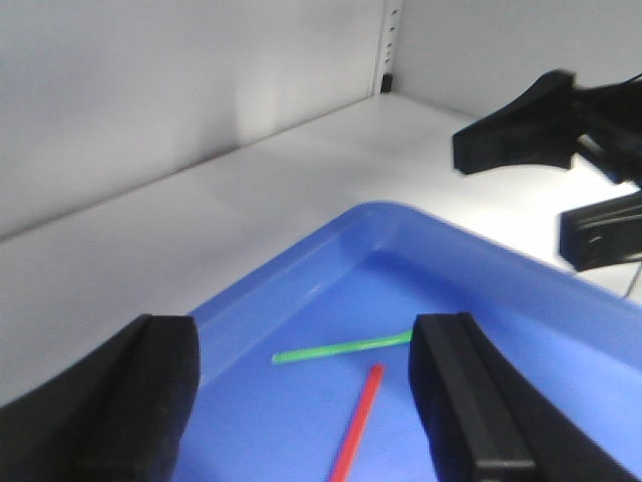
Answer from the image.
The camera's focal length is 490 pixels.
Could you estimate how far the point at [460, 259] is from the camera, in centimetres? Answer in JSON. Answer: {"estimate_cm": 34.0}
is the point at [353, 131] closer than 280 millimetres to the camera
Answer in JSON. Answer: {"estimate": false}
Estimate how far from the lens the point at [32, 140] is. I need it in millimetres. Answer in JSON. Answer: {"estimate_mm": 358}
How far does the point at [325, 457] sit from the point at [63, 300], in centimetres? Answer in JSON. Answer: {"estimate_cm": 19.5}
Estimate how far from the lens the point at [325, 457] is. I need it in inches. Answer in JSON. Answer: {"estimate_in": 9.3}
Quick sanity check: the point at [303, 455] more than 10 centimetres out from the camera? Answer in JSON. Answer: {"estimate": true}
